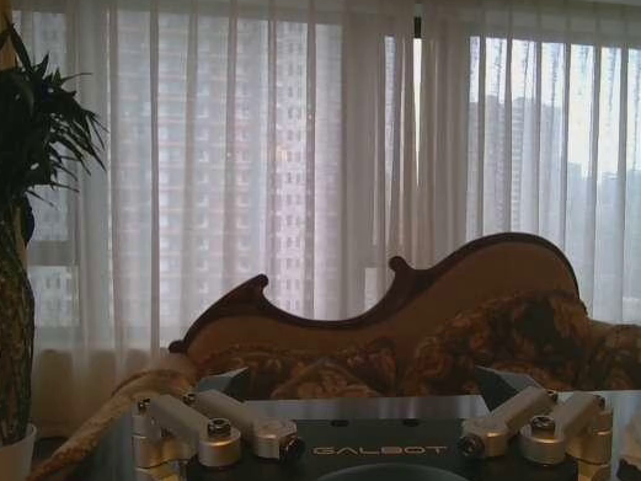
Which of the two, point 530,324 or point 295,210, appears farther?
point 295,210

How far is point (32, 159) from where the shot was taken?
166.8 centimetres

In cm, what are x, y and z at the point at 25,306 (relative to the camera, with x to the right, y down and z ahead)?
(-103.2, 23.4, 171.3)

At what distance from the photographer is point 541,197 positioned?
8.746 feet

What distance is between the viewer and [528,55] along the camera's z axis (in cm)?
266.9

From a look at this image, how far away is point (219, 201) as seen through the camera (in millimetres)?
2451

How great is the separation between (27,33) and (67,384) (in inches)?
66.56

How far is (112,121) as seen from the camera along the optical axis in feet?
7.91

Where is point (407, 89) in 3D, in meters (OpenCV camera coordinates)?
(0.463, -0.799, 2.592)

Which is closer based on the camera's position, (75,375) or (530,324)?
(530,324)

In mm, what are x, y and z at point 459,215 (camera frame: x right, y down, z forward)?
(756, -133, 2620)

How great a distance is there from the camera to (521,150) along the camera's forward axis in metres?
2.66

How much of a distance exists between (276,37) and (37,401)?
2.15 m

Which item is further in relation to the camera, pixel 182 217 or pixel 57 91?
pixel 182 217

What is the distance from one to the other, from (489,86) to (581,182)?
75.1 centimetres

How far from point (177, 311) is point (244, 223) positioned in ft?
1.81

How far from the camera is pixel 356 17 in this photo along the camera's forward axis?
2538mm

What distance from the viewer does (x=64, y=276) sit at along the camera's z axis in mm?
2407

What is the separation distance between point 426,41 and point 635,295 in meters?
1.87

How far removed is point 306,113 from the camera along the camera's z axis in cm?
250.3

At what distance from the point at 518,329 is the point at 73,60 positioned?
2.34 m
